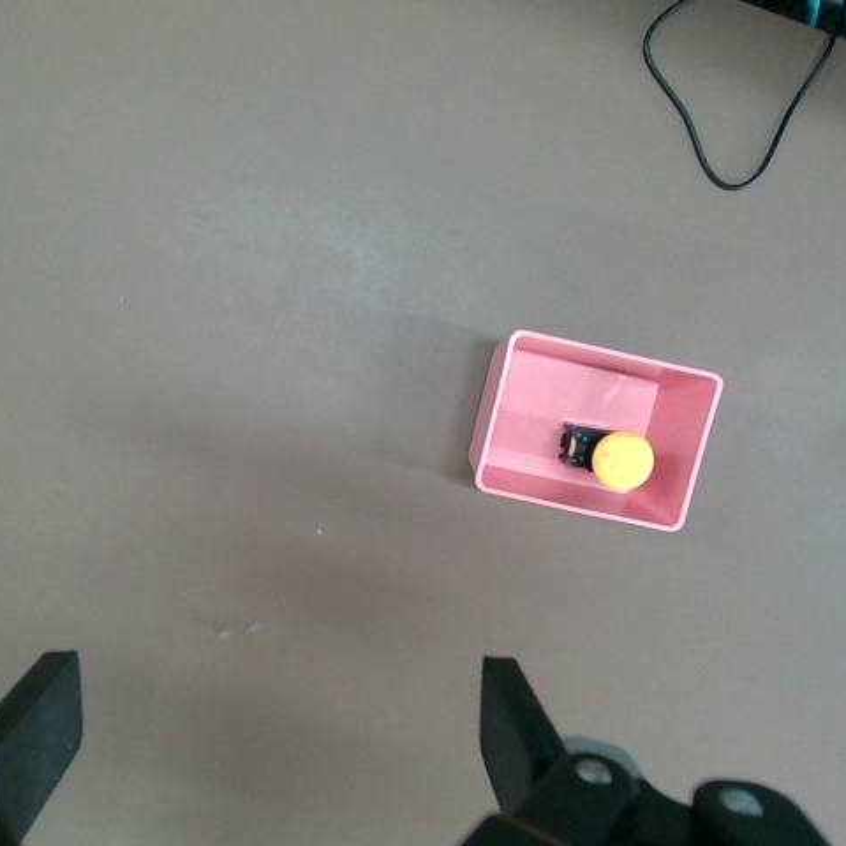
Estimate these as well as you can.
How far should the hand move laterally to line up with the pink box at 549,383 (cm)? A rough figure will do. right 18
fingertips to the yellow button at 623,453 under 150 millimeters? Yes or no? No.
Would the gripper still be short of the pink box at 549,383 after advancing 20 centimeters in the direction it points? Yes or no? Yes.
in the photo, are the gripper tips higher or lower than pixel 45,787 Higher.
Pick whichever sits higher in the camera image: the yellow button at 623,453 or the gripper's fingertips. The yellow button at 623,453.
